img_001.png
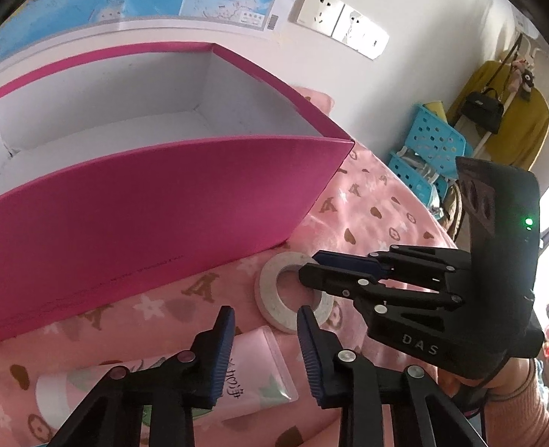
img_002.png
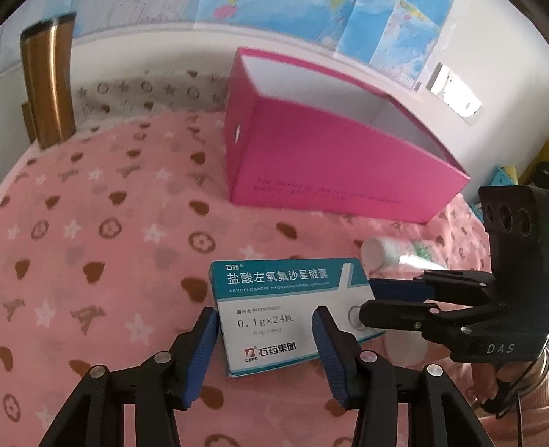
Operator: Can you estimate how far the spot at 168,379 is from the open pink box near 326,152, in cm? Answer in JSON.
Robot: {"estimate_cm": 18.1}
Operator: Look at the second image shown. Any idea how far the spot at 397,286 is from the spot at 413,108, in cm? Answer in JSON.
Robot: {"estimate_cm": 48.4}
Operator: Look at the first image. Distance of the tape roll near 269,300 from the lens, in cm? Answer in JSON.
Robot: {"estimate_cm": 14.8}
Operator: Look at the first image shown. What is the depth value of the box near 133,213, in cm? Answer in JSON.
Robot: {"estimate_cm": 8.0}
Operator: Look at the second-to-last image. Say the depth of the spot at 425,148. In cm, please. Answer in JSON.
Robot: {"estimate_cm": 65.7}
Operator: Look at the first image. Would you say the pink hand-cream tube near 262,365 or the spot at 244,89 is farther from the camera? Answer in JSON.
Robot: {"estimate": "spot at 244,89"}
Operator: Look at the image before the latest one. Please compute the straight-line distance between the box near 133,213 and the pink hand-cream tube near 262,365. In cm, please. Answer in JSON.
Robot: {"estimate_cm": 10.4}
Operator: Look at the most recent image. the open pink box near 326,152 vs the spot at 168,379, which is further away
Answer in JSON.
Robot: {"estimate": "open pink box near 326,152"}
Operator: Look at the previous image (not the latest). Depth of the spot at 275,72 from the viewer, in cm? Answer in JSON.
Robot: {"estimate_cm": 34.5}
